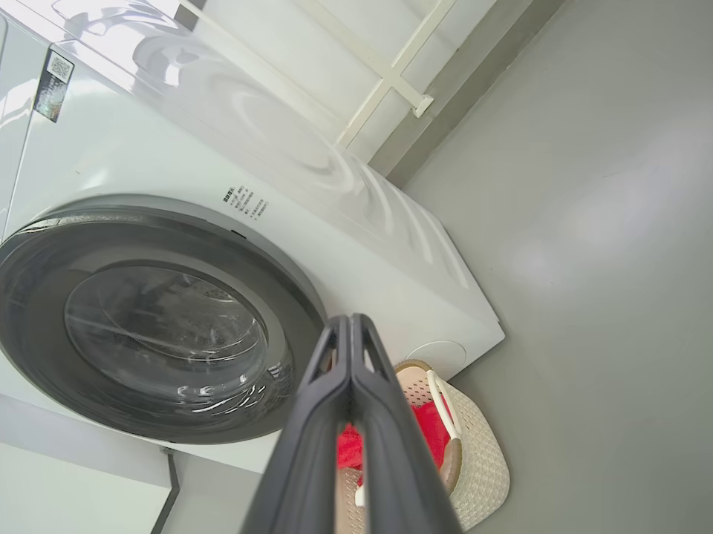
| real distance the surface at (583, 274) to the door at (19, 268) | 79.3 cm. |
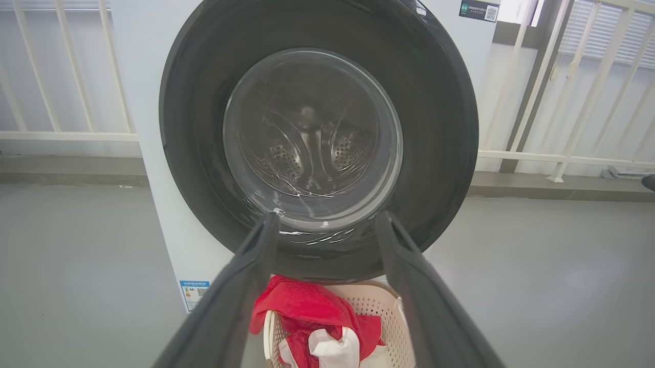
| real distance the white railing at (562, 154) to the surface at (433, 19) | 182.3 cm. |
